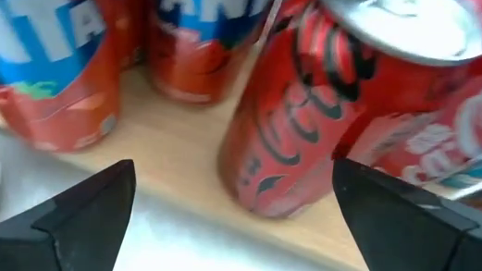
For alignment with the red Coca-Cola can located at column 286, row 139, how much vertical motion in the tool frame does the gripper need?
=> Up: 9 millimeters
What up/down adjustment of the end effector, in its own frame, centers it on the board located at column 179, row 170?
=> Down: 34 millimeters
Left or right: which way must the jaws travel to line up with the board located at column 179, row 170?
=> Left
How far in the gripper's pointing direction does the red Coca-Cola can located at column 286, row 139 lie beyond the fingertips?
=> About 18 millimeters
